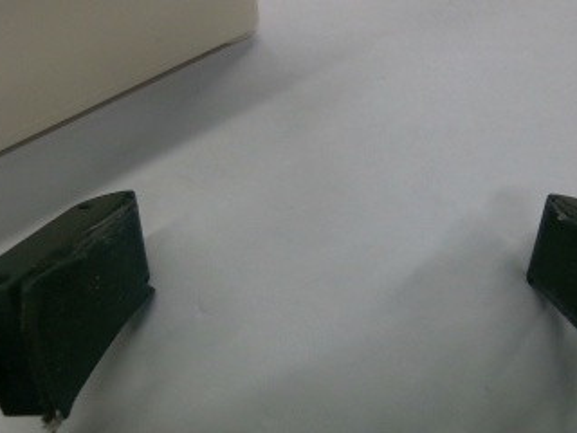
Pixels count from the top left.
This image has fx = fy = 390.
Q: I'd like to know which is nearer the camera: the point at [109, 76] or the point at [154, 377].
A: the point at [154, 377]
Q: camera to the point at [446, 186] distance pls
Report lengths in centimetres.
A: 11 cm
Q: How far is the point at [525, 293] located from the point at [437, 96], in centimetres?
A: 6 cm
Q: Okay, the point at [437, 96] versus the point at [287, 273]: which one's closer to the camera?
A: the point at [287, 273]
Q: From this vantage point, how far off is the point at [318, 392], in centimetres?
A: 9 cm
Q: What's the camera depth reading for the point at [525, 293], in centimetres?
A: 9 cm
